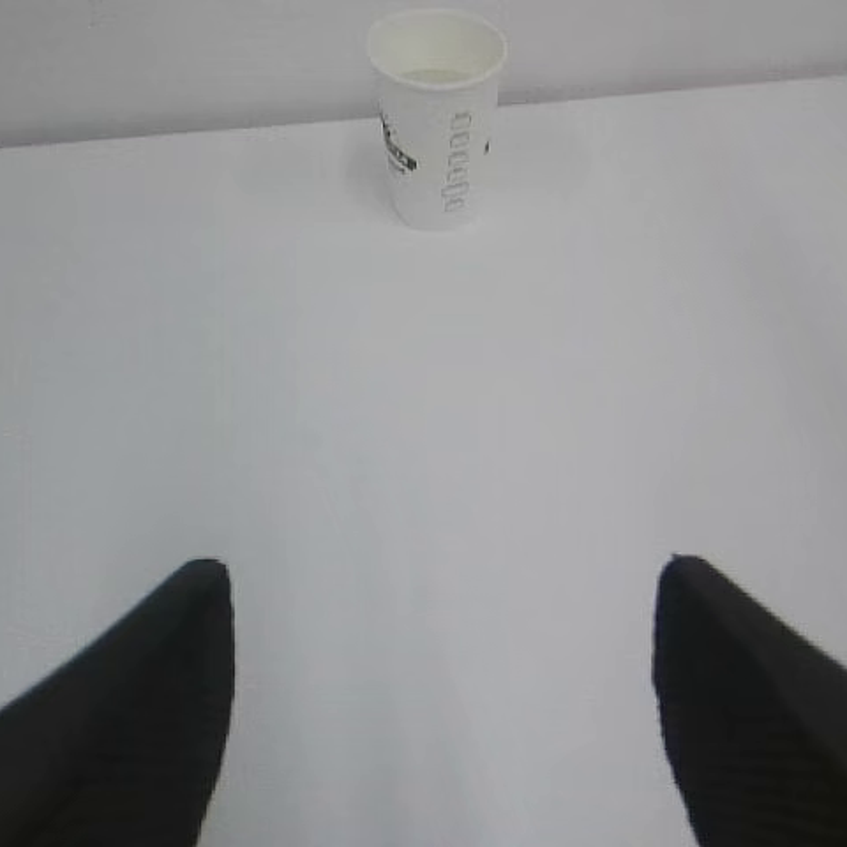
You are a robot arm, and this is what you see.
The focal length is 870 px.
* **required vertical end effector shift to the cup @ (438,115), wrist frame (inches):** 1.7 up
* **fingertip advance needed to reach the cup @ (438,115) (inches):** 16.7
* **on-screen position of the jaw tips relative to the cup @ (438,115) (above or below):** below
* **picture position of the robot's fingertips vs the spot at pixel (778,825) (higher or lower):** higher
